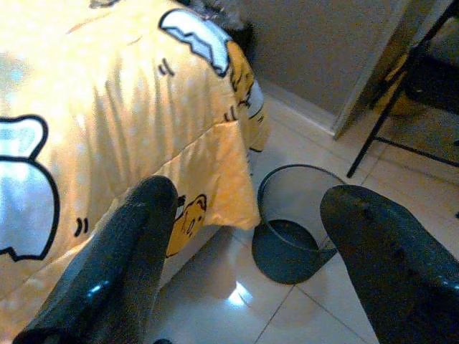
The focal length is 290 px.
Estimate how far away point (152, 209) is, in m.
0.074
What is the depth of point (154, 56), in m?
0.383
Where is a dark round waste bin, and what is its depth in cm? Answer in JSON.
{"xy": [290, 213], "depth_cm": 89.0}
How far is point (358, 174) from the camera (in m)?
1.075
